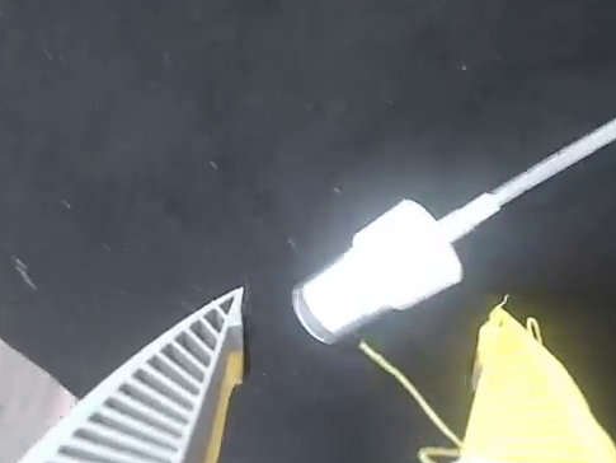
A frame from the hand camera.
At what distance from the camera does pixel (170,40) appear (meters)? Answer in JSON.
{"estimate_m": 0.191}

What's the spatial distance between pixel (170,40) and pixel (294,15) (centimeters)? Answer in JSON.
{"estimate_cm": 4.5}

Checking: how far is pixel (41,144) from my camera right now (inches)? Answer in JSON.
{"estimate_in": 8.7}

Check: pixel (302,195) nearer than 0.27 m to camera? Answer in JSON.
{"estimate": true}

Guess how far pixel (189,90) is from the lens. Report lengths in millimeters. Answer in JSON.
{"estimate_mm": 190}

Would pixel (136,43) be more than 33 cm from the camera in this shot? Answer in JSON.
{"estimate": false}

